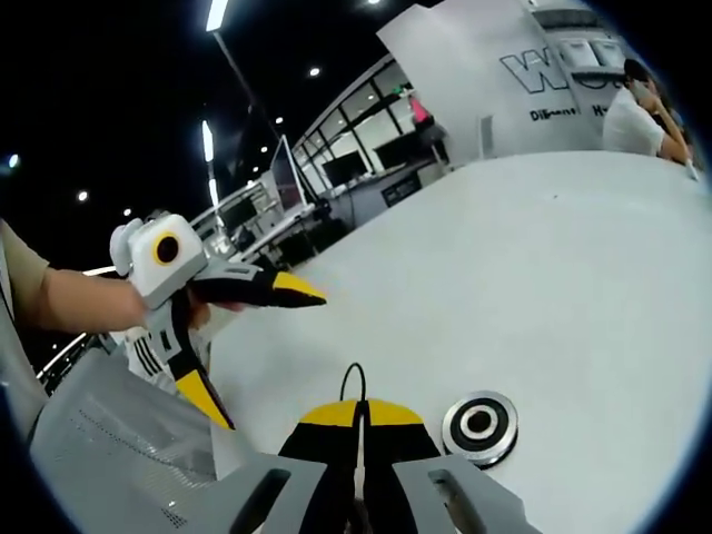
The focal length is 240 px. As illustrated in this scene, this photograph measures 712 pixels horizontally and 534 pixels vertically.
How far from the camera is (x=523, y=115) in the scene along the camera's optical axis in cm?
133.8

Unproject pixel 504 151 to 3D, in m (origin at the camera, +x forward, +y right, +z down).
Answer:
(1.681, 1.397, -1.251)

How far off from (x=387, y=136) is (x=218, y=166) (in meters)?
3.046

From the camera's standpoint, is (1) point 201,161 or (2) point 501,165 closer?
(2) point 501,165

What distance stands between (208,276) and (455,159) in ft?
8.401

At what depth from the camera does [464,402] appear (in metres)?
0.109

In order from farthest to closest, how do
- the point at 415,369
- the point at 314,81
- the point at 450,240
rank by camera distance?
the point at 314,81 → the point at 450,240 → the point at 415,369

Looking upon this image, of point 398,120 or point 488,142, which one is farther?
point 398,120

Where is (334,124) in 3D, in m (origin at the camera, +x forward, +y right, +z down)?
(3.691, -0.460, -2.978)

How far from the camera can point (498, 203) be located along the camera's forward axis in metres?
0.375

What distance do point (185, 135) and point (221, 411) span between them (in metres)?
3.680

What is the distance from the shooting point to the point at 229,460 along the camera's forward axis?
14.9 centimetres

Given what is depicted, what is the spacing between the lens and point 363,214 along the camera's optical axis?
2.224 meters

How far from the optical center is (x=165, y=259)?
5.76 inches

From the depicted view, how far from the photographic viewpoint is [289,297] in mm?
193

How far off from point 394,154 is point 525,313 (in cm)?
337.5

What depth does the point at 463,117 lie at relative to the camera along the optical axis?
1.712 metres
